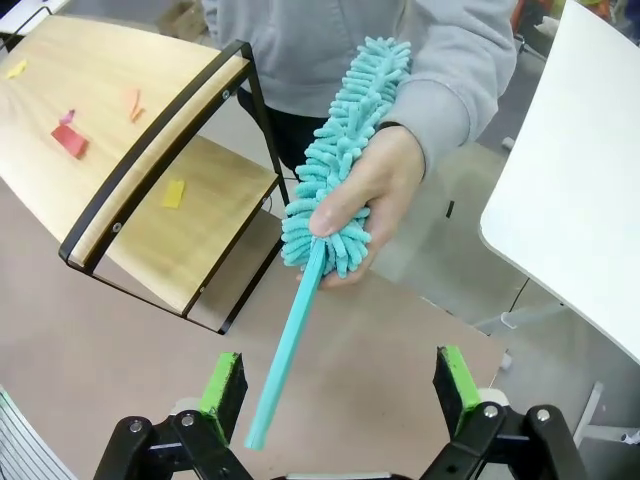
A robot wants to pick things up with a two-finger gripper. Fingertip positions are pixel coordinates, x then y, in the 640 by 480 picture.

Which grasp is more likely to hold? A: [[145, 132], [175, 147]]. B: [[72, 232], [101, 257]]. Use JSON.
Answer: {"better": "A", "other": "off_balance"}

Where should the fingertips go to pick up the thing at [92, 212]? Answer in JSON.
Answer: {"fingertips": [[159, 104], [167, 169]]}

